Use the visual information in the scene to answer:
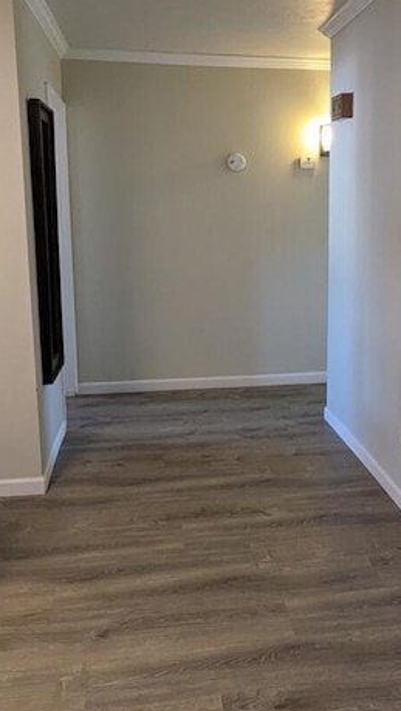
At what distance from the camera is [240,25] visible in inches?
156

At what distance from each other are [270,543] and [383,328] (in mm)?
1170

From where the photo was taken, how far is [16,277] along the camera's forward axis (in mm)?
3316

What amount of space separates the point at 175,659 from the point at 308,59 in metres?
4.11

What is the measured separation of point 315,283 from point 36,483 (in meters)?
2.64

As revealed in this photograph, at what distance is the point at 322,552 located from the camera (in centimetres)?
287

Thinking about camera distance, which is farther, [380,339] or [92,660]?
[380,339]

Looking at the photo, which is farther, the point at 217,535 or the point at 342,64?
the point at 342,64

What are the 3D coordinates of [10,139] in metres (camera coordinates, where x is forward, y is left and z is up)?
(3.16, 0.85, 1.00)

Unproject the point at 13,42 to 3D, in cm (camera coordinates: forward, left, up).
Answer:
(306, 82, 141)

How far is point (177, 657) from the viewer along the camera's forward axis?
2.29 m

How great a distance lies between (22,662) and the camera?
233 centimetres

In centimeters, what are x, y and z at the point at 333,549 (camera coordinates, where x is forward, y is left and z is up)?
(288, -57, -80)

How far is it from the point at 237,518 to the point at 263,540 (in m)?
0.24

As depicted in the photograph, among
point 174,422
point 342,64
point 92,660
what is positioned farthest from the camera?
point 174,422

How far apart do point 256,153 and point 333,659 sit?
3.67 meters

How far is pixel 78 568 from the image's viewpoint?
9.43ft

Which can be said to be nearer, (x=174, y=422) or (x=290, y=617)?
(x=290, y=617)

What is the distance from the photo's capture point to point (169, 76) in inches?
189

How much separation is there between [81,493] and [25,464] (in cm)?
31

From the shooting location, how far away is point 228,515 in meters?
3.24

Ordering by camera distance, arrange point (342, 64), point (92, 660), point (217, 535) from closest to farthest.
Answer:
point (92, 660)
point (217, 535)
point (342, 64)

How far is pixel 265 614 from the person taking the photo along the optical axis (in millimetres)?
2475
